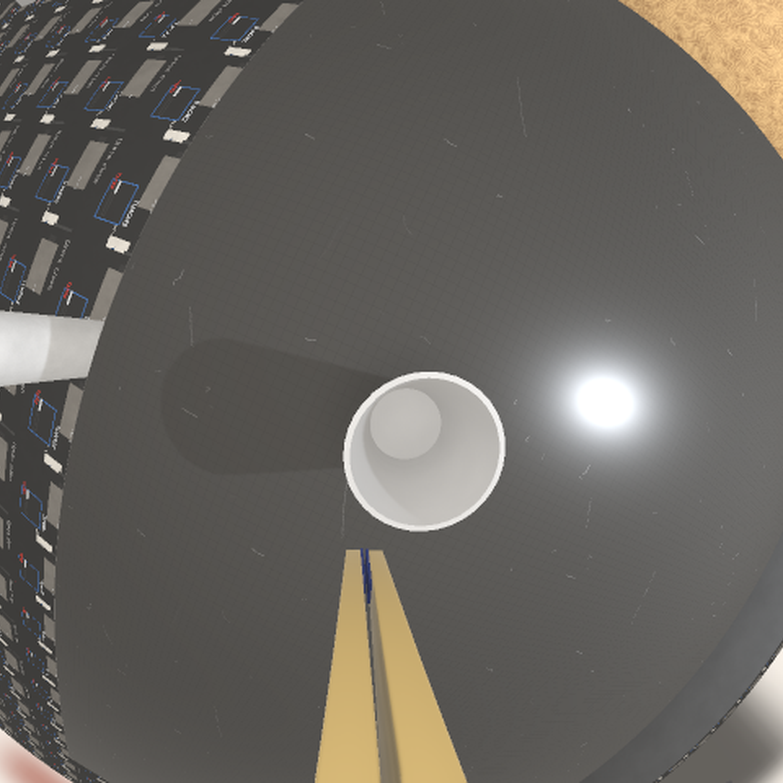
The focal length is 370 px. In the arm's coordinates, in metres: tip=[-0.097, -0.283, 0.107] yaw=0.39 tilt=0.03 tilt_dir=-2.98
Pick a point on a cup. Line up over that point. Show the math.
Cup: pixel (424, 451)
Where the gripper would land: (362, 500)
Gap right in the image ~ 0.045 m
Gap up in the image ~ 0.004 m
Image right, in the arm's axes = (cos(yaw), sin(yaw)) = (cos(0.39), sin(0.39)) = (0.925, 0.380)
Image up, in the arm's axes = (-sin(yaw), cos(yaw)) = (-0.380, 0.925)
Move = gap right * image right + gap up * image up = 0.045 * (0.925, 0.380) + 0.004 * (-0.380, 0.925) = (0.040, 0.021) m
New position = tip + move = (-0.097, -0.283) + (0.040, 0.021) = (-0.057, -0.262) m
Distance to move = sqrt(0.040**2 + 0.021**2) = 0.045 m
Lined up already (within 0.02 m)? 0.045 >= 0.02, so no
